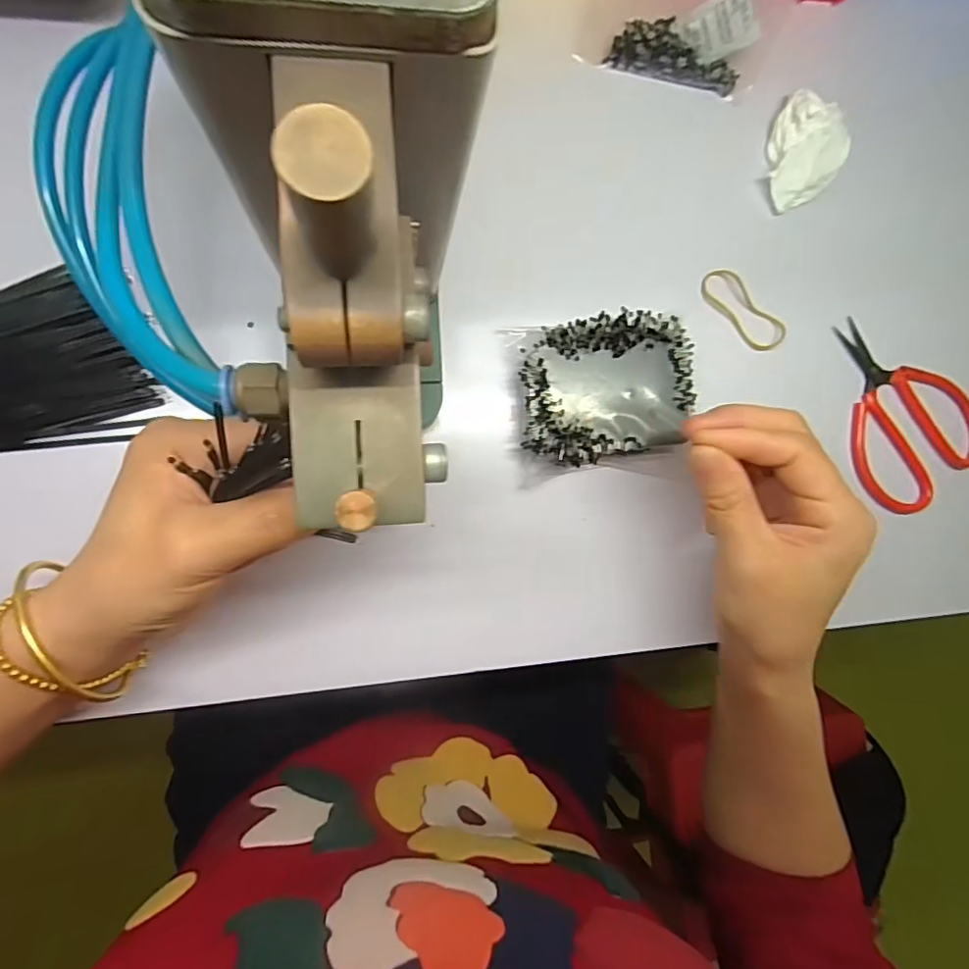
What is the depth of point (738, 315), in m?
0.31
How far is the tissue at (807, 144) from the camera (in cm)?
31.0
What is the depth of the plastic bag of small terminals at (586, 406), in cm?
29.3
